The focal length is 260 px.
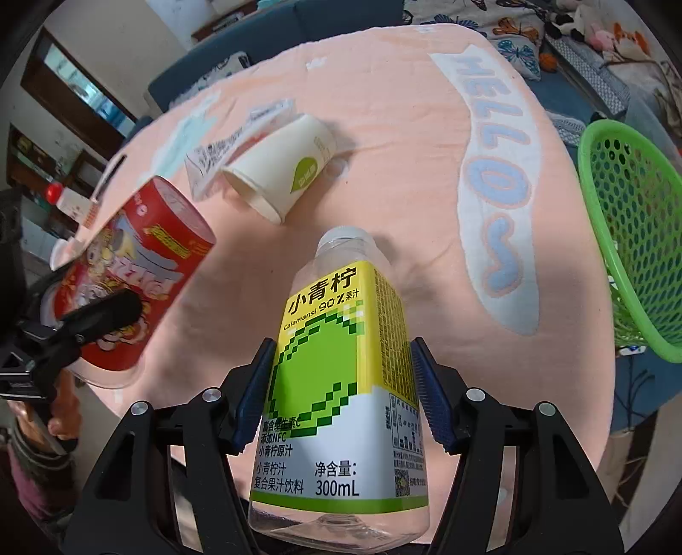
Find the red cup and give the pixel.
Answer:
[145, 273]

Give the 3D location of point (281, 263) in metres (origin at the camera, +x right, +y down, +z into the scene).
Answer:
(-0.053, -0.010, 0.220)

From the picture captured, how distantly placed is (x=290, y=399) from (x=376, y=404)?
1.26 inches

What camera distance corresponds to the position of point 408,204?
204 millimetres

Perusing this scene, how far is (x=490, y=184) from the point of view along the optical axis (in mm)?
189

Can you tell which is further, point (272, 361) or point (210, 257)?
point (210, 257)

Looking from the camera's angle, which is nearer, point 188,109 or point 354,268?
point 354,268

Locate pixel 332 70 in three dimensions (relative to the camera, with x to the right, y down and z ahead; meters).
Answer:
(-0.017, -0.316, 0.315)

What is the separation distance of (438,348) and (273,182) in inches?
6.84

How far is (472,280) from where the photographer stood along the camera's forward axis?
0.17 meters

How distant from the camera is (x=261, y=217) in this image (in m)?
0.24

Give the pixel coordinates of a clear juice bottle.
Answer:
(337, 342)

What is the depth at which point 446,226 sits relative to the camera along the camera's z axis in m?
0.19

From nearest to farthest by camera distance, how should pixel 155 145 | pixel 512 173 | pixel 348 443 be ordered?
pixel 348 443, pixel 512 173, pixel 155 145

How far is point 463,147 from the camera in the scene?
0.21 metres

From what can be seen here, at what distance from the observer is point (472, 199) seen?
0.621ft

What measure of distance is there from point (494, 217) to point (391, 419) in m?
0.17

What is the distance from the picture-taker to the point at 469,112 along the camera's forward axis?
0.22m

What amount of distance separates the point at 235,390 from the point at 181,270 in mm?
98
